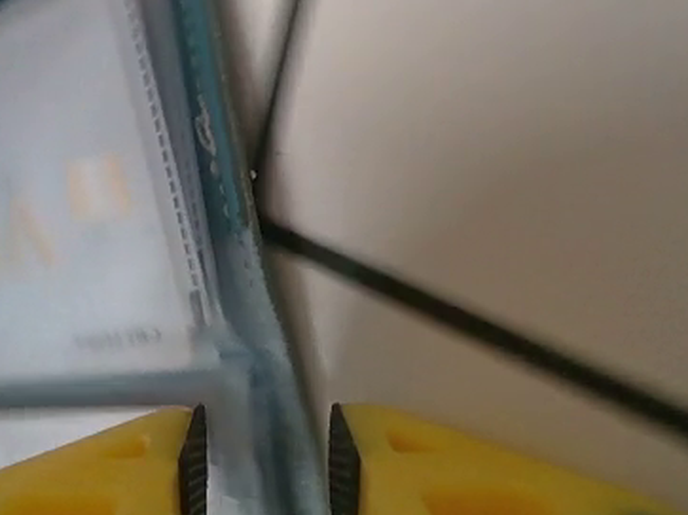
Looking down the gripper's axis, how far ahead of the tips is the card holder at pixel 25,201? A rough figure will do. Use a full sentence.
For the fingertips to be even with the card holder at pixel 25,201, the arm must advance 4 cm.
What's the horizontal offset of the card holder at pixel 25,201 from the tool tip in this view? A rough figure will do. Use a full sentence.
The left/right displacement of the card holder at pixel 25,201 relative to the tool tip is 4 cm left.
